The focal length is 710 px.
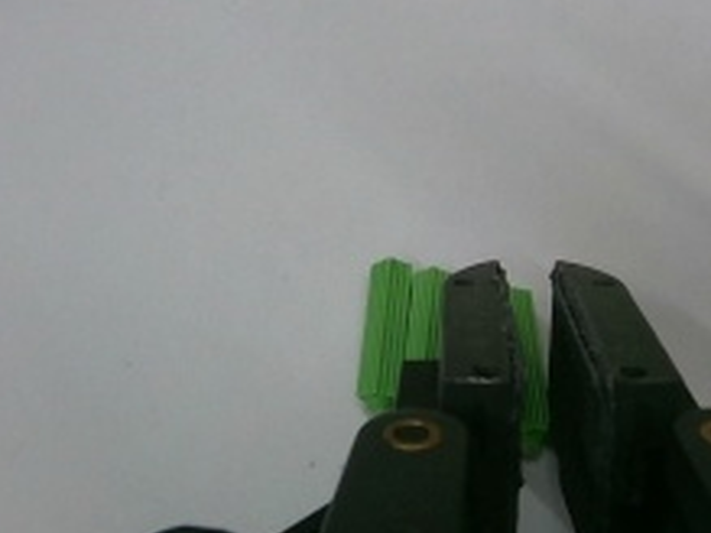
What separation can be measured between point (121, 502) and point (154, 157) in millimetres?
67

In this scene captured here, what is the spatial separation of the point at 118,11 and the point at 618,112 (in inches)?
4.50

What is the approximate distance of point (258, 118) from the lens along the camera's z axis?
14.7cm

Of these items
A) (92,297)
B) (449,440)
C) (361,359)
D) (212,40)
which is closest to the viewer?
(449,440)

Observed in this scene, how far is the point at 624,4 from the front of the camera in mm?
145

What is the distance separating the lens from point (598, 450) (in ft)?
0.238

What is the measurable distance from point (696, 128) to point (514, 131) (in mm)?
35

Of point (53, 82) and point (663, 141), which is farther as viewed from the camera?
point (53, 82)

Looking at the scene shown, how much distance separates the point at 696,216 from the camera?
0.118m

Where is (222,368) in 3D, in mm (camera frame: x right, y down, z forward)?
(-22, 17, 122)

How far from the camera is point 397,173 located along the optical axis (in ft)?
0.441

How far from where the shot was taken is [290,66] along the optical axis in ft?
0.502

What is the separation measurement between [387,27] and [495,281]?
82mm

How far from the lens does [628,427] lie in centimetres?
6.9

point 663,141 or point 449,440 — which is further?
point 663,141

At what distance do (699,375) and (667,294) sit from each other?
1.5cm

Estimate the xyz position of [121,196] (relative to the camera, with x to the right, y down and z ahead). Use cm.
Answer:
(-4.4, -1.3, 14.4)

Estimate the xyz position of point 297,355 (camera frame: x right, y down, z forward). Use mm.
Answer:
(-9, 15, 120)

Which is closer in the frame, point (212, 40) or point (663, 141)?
point (663, 141)

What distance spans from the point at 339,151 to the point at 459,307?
0.061m

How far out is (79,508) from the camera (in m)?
0.115

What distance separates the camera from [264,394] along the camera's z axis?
118 millimetres

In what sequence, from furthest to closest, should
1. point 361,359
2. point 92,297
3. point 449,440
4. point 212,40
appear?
point 212,40 > point 92,297 > point 361,359 > point 449,440
